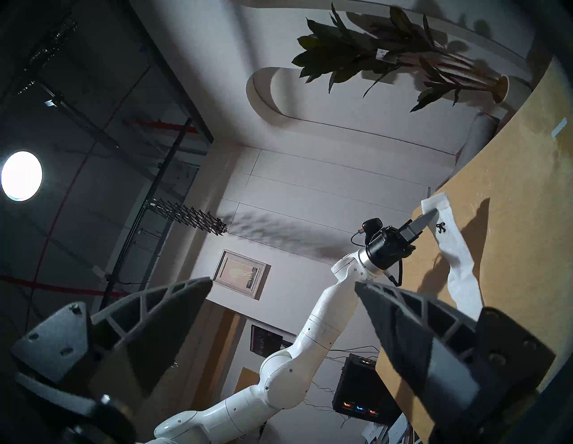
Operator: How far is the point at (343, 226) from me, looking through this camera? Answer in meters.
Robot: 2.39 m
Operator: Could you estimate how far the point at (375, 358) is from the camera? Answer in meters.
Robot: 1.94 m
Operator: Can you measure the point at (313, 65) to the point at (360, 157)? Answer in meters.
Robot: 1.38 m
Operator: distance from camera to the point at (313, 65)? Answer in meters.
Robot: 1.22 m
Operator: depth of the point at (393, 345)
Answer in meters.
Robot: 0.08 m
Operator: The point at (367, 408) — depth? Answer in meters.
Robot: 1.53 m
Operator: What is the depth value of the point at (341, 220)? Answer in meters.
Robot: 2.41 m
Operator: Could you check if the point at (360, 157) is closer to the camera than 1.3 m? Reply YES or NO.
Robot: NO
